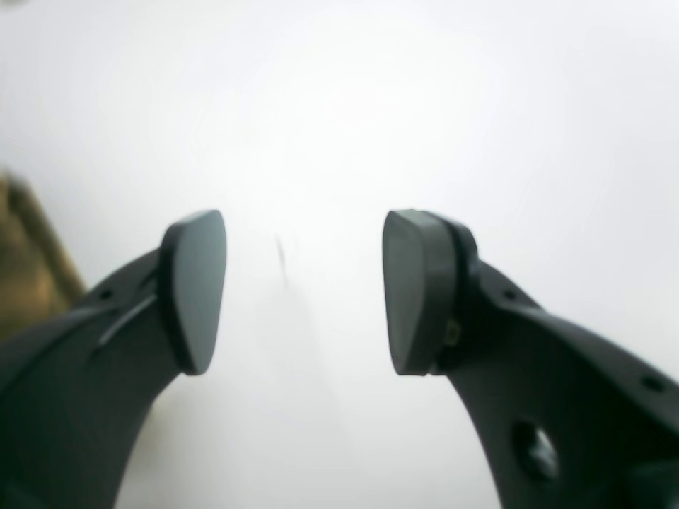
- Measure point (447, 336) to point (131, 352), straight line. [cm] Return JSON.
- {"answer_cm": 6.6}
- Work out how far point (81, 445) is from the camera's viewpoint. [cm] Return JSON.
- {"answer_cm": 6.2}
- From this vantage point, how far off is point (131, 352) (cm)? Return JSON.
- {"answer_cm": 7.4}
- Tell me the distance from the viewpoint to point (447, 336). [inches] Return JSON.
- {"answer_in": 3.4}
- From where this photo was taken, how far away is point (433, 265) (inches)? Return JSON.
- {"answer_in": 3.2}
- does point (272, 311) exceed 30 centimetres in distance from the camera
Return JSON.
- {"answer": false}
